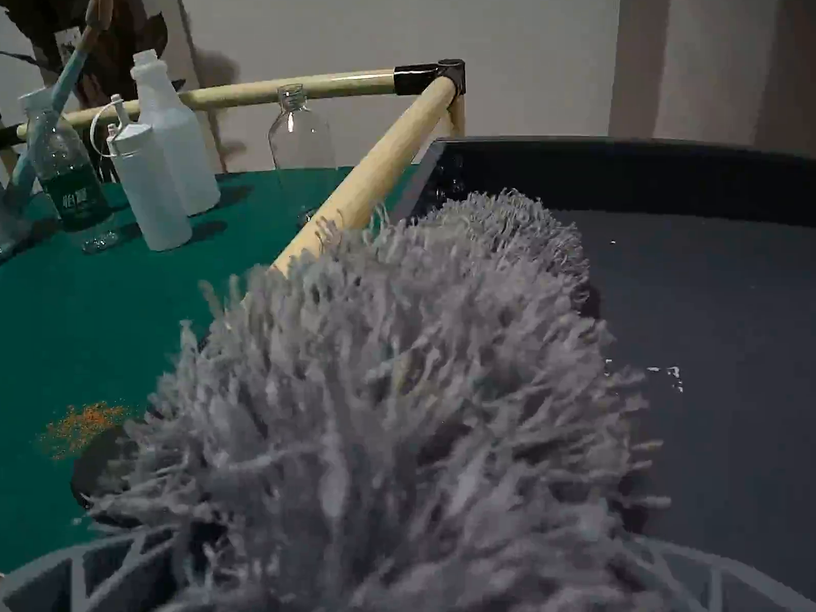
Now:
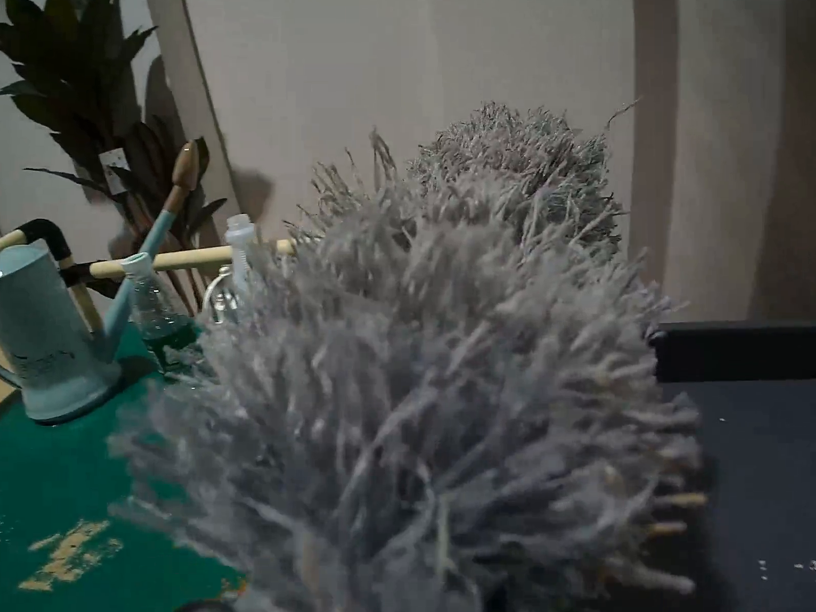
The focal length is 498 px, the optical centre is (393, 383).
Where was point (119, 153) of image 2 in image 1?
[76, 32]
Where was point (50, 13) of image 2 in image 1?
out of view
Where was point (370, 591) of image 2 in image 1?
moved
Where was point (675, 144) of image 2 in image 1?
[663, 52]
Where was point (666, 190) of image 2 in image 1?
[651, 100]
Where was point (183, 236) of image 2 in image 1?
hidden
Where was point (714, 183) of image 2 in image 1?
[701, 98]
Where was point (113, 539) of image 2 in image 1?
out of view
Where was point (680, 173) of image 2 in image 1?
[666, 83]
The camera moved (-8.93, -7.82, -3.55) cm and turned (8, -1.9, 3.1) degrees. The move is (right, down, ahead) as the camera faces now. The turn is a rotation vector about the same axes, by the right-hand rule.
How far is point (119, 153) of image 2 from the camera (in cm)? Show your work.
Match in image 1: (76, 32)
Lens distortion: too large to triangulate
Estimated depth ≈ 140.9 cm
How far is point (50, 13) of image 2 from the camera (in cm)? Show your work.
Match in image 1: out of view, so can't triangulate
Estimated depth ≈ 104.4 cm
